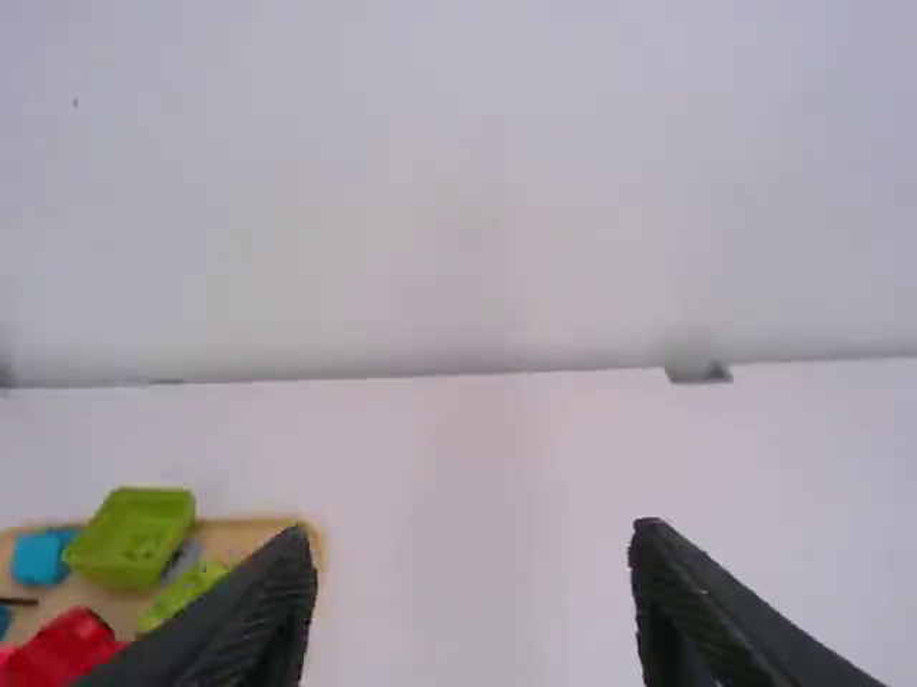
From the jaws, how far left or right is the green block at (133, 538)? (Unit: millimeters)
242 mm to the left
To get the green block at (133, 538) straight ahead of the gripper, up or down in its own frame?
Down
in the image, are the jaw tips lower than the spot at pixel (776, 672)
No
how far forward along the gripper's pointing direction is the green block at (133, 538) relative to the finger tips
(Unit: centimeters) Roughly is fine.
23 cm
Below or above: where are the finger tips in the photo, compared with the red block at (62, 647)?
Above
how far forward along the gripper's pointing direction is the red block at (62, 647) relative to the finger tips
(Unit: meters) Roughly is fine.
0.15 m
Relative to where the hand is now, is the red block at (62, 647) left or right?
Left
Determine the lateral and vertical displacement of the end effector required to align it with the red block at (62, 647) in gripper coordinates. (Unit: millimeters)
250 mm to the left; 241 mm down
